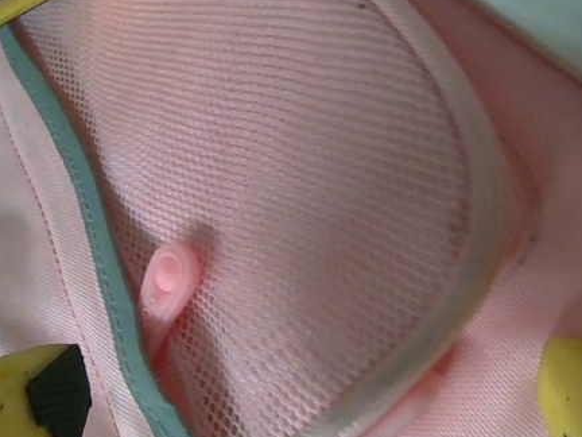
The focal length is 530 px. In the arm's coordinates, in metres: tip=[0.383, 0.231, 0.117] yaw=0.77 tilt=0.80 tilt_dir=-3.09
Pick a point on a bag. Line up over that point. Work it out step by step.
Bag: pixel (239, 97)
Spot straight below the gripper: (317, 363)
Offset right in the picture ≈ -0.023 m
Offset up in the picture ≈ 0.051 m
Picture right, in the arm's axes = (cos(yaw), sin(yaw)) = (cos(0.77), sin(0.77)) = (0.718, 0.696)
Picture up, in the arm's axes = (-sin(yaw), cos(yaw)) = (-0.696, 0.718)
Move = offset right * picture right + offset up * picture up = -0.023 * (0.718, 0.696) + 0.051 * (-0.696, 0.718) = (-0.052, 0.021) m
Goal = tip + move = (0.383, 0.231) + (-0.052, 0.021) = (0.331, 0.252) m
Length of the move = sqrt((-0.052)^2 + 0.021^2) = 0.056 m
Lined up to begin with (within 0.02 m)? 0.056 >= 0.02, so no
